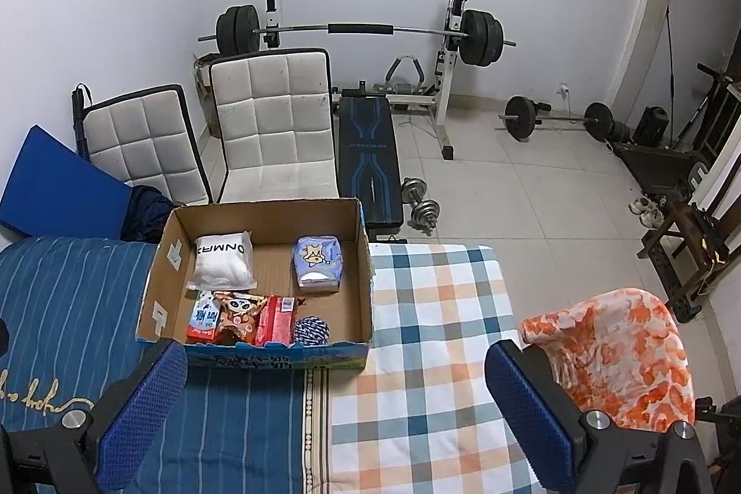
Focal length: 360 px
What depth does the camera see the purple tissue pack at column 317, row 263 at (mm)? About 617mm.
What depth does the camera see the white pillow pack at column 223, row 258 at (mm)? About 593mm.
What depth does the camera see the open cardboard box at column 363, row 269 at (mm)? About 558mm.
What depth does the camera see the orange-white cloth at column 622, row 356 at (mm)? About 483mm.
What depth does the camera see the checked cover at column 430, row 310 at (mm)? About 593mm.
